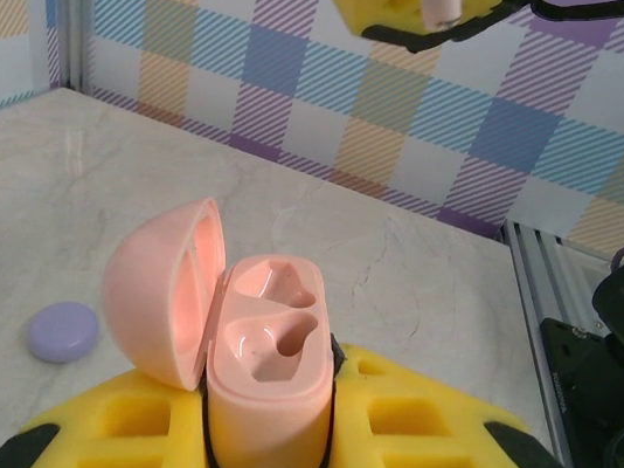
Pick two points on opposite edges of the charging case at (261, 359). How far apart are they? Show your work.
True size ≈ 4.4 cm
Opposite edges: (147, 222), (328, 439)
Size in the image = √((328 − 147)² + (439 − 222)²) = 283 px
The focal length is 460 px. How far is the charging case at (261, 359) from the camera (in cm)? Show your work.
Distance from the camera = focal length × true size ÷ size in the image = 460 × 4.4 ÷ 283 = 7.2 cm
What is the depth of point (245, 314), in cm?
8.2
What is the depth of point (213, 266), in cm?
9.6
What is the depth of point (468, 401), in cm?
6.5
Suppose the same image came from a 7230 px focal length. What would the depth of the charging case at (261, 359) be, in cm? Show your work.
Distance from the camera = focal length × true size ÷ size in the image = 7230 × 4.4 ÷ 283 = 112.4 cm
